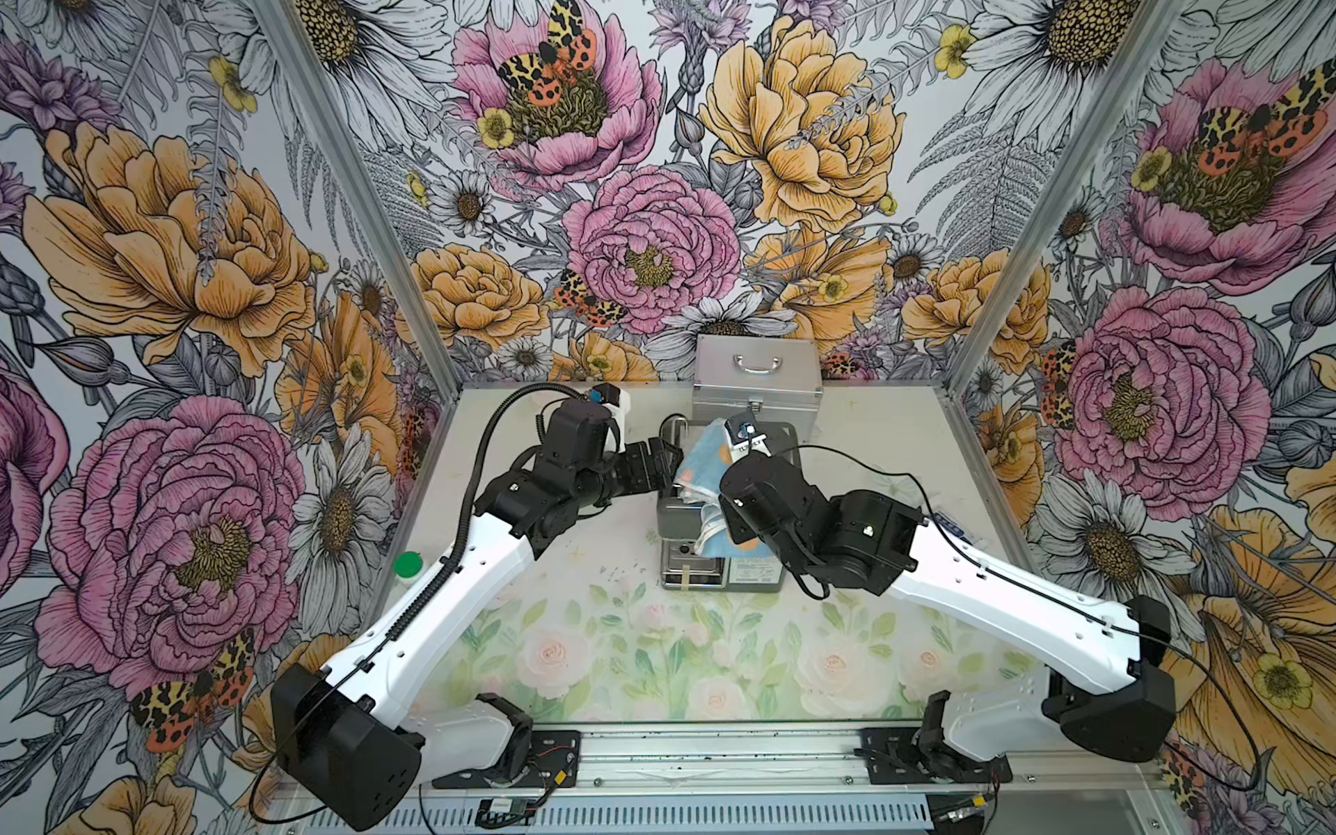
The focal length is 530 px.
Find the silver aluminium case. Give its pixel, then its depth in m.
(765, 379), 1.043 m
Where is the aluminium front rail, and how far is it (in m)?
(661, 765), 0.765 m
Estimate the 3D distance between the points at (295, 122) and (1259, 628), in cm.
142.3
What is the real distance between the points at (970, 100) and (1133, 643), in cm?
80.3
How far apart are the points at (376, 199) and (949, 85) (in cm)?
95.8
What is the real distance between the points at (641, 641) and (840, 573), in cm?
51.0
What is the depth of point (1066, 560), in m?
0.927
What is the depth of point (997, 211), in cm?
95.8
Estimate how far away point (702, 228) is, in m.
0.981
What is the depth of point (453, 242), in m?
0.999
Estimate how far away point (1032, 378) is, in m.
1.013
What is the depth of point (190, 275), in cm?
60.2
